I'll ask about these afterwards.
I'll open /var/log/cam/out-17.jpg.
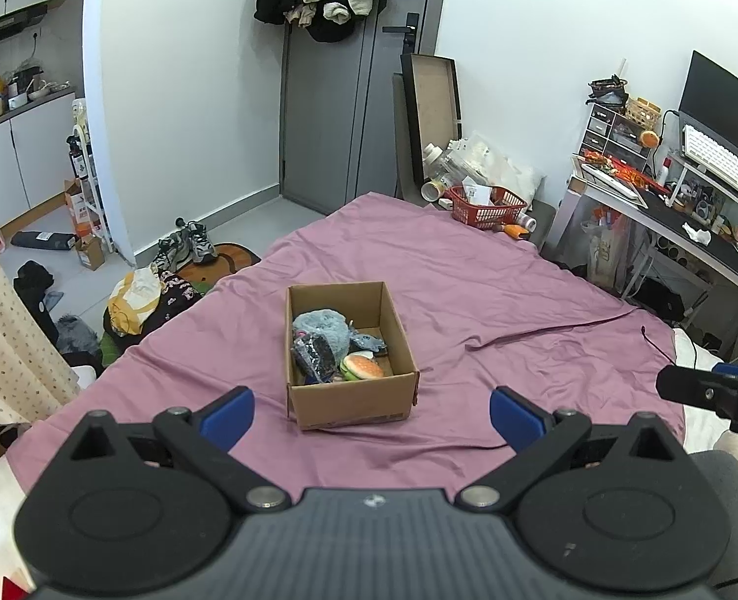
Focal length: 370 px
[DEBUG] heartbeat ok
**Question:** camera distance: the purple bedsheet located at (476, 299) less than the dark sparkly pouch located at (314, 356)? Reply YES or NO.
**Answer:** NO

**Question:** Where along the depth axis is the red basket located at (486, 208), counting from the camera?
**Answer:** Around 0.889 meters

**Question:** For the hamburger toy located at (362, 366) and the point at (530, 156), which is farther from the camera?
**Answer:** The point at (530, 156)

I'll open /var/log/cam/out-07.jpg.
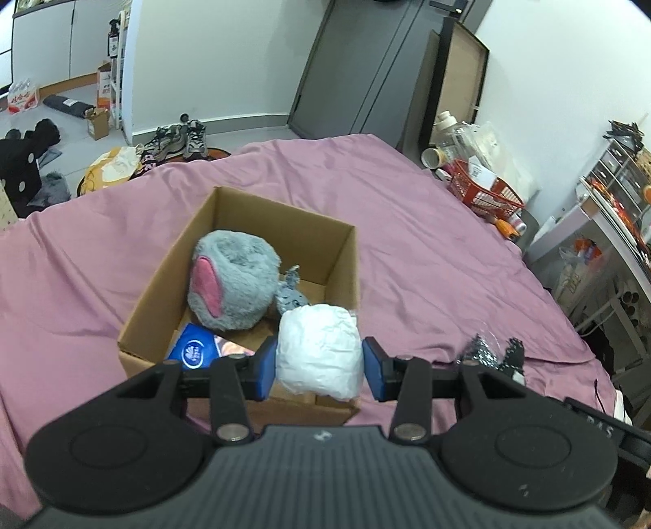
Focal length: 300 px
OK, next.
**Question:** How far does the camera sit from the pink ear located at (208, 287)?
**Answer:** Around 0.242 meters

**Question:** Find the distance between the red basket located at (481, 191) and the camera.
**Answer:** Around 0.590 meters

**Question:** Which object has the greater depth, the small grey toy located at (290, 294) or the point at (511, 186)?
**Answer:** The point at (511, 186)

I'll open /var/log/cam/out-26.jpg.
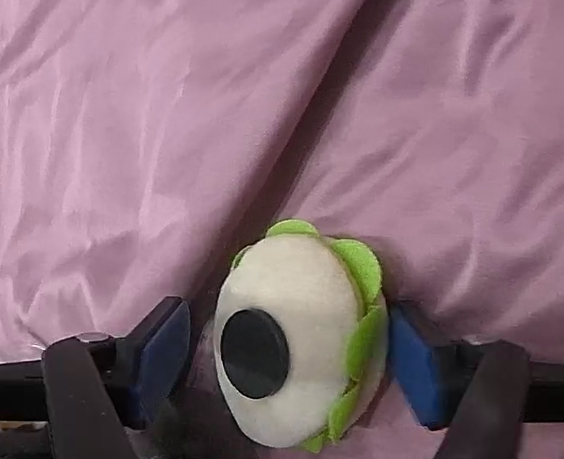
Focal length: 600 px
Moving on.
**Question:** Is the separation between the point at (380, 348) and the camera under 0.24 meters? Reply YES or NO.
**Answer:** YES

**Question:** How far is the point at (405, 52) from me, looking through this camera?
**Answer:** Around 0.155 meters

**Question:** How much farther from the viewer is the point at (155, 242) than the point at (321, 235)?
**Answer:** Around 0.044 meters

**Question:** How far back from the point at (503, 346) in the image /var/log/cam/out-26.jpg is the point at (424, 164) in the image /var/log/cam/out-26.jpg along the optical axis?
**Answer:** Around 0.056 meters

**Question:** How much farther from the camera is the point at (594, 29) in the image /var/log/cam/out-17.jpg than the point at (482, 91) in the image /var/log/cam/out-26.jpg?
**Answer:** 0.608 meters

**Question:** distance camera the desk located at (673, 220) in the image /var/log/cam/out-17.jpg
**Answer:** Around 0.662 meters

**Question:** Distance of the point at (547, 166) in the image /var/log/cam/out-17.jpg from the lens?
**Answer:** Around 1.129 meters

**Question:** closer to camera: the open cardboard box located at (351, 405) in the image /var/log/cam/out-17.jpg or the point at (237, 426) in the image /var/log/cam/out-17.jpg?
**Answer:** The point at (237, 426) in the image /var/log/cam/out-17.jpg

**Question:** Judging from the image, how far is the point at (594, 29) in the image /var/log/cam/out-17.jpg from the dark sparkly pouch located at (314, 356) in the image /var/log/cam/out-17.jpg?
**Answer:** Around 1.248 meters

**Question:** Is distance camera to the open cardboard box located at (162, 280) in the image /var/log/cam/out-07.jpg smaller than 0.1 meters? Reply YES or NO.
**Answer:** NO

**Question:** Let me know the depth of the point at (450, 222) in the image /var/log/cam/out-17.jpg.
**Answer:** Around 0.909 meters

